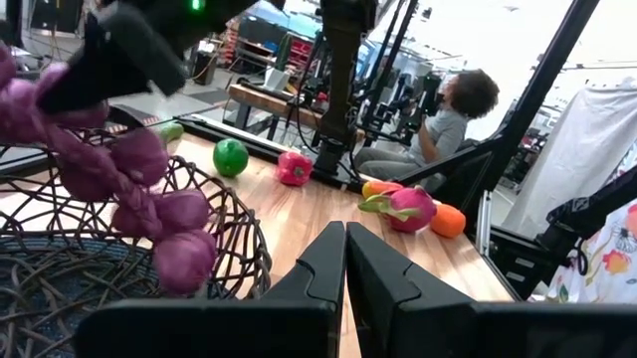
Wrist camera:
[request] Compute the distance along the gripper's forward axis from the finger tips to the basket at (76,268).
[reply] approximately 147 mm
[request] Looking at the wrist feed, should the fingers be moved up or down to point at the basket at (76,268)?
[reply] down
